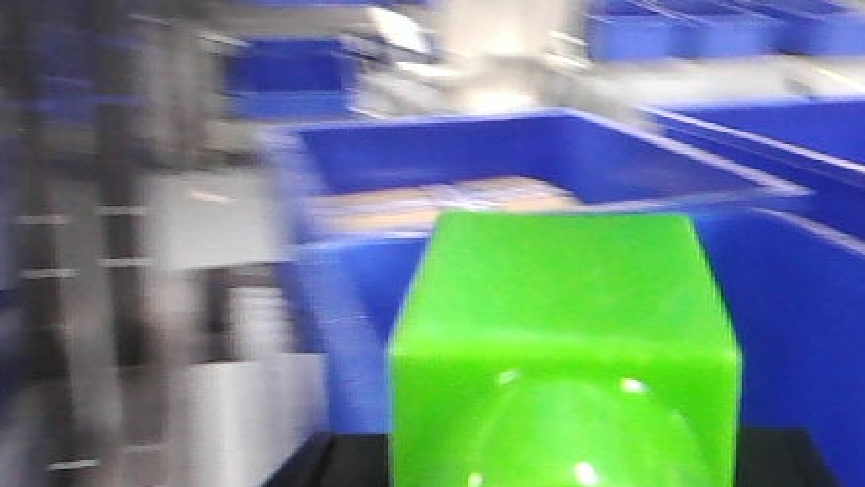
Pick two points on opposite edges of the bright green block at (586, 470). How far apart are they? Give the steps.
Actual size ≈ 3.3 cm
Endpoints: (391, 469), (734, 472)
Size in pixels = sqrt((734 - 391)^2 + (472 - 469)^2) = 343 px
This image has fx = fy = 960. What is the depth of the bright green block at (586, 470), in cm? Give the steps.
Depth = focal length * actual size / size in pixels = 960 * 3.3 / 343 = 9.2 cm
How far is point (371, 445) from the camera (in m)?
0.12
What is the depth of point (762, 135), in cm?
112.8
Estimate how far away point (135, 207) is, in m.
0.83
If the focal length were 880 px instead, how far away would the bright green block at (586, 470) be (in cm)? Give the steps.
Depth = focal length * actual size / size in pixels = 880 * 3.3 / 343 = 8.5 cm
